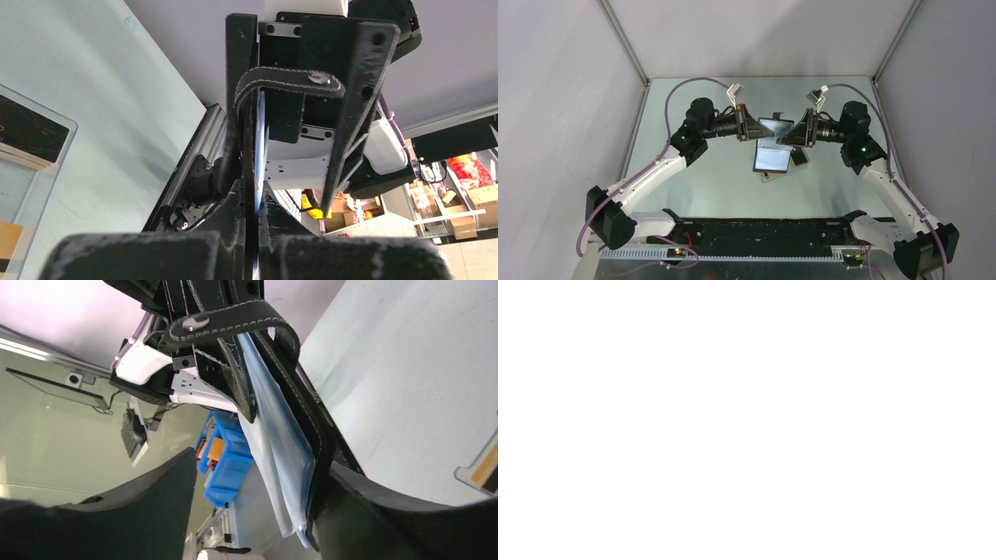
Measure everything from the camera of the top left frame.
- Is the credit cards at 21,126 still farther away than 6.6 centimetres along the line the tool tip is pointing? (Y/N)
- Y.
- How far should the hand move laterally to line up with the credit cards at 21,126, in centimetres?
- 27.1 centimetres to the left.
